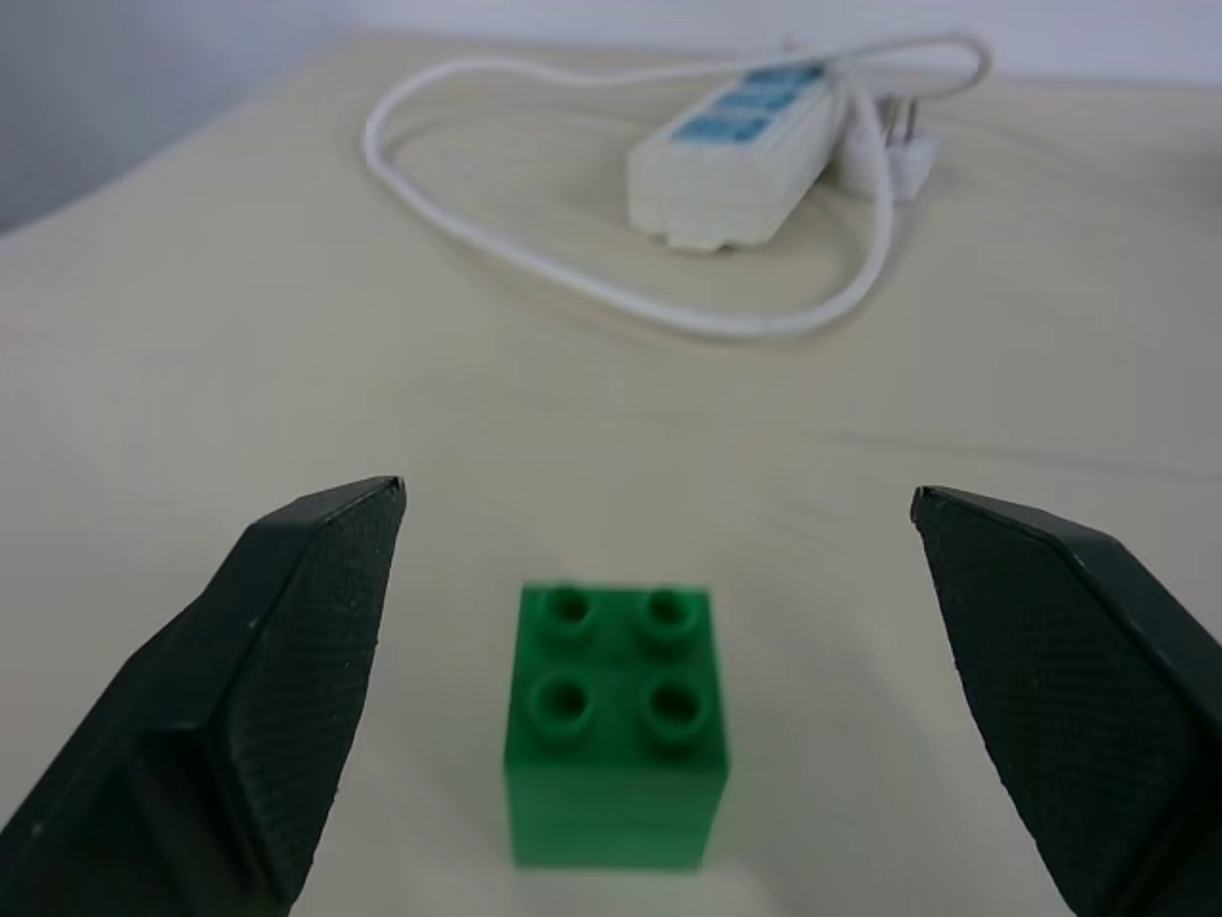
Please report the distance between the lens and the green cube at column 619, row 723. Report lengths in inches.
4.4 in
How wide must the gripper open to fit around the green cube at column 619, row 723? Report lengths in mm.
32 mm
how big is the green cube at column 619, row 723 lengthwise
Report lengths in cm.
4.8 cm
